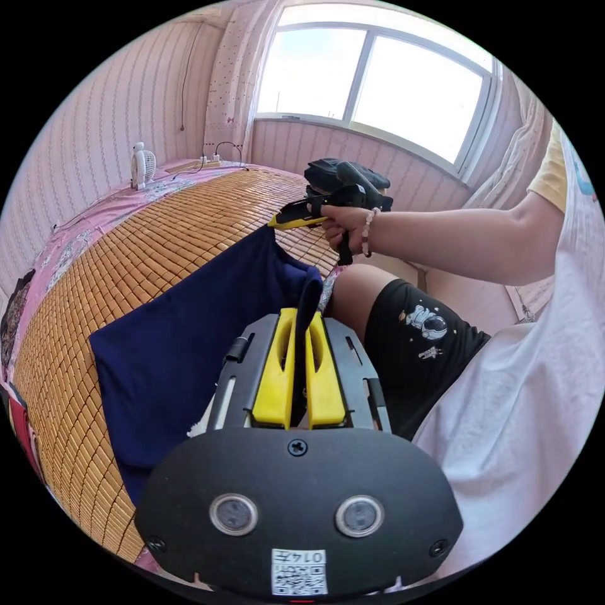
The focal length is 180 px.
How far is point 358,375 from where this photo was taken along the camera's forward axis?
0.248 feet

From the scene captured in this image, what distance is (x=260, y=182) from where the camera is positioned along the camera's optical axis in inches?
37.61

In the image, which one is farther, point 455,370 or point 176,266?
point 176,266

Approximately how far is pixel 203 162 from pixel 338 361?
189.5 cm

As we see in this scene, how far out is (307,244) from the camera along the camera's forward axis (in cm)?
60.0

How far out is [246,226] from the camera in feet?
2.02

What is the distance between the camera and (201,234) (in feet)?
1.83

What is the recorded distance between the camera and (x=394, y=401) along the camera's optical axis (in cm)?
29.6

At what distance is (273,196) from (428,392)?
40.47 inches

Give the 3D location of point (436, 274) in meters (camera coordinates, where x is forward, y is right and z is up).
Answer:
(1.645, 1.477, 0.385)

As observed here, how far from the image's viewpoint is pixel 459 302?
109.4 cm

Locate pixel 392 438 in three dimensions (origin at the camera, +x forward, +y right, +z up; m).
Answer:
(0.047, 0.030, -0.044)

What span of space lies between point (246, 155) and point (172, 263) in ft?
6.83

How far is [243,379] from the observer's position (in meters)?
0.07

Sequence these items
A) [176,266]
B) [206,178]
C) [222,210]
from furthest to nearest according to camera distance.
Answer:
1. [206,178]
2. [222,210]
3. [176,266]

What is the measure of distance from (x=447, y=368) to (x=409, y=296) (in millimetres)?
184

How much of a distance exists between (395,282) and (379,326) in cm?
12.6

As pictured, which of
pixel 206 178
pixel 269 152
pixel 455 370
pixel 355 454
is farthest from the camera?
pixel 269 152

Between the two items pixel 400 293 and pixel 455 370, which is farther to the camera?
pixel 400 293

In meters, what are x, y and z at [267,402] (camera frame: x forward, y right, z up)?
(0.065, -0.015, -0.037)

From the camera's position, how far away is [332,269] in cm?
56.2

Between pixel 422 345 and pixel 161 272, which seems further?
pixel 161 272

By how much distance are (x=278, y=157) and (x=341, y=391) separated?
243.9 cm
